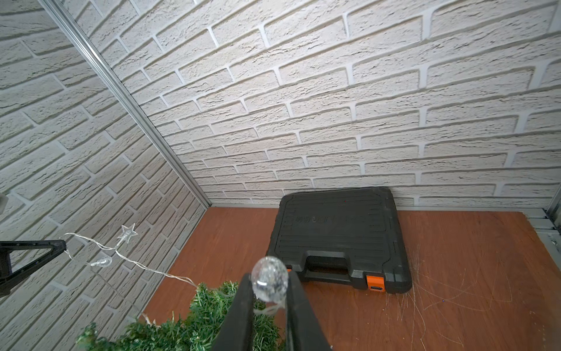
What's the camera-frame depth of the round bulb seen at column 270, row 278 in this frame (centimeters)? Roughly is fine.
9 cm
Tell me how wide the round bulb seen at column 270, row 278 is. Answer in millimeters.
18 mm
